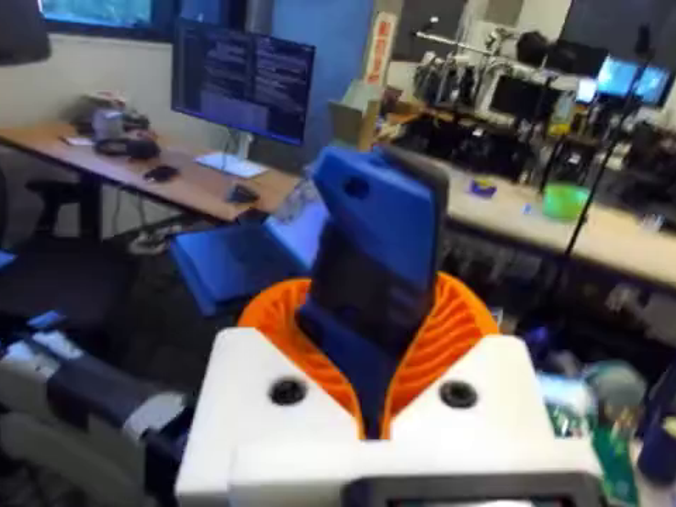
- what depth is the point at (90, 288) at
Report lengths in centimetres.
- It's 170.5 cm away.
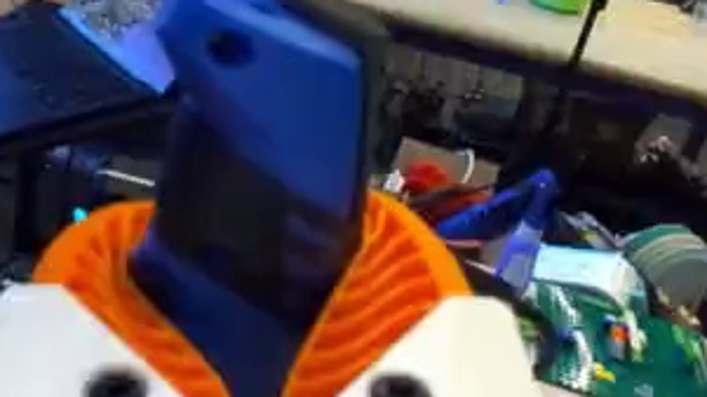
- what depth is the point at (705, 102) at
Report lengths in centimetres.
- It's 206.1 cm away.
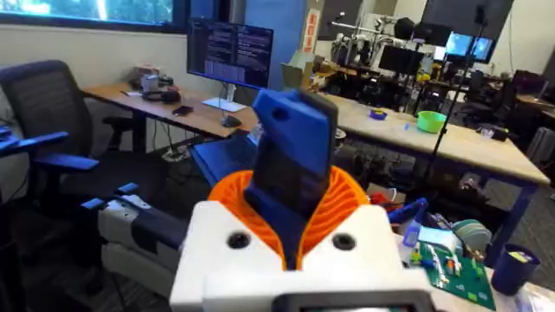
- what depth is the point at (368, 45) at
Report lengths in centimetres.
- It's 444.3 cm away.
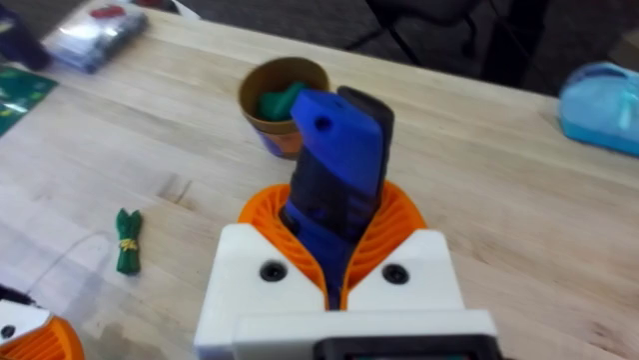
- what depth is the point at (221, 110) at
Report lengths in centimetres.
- It's 67.5 cm away.
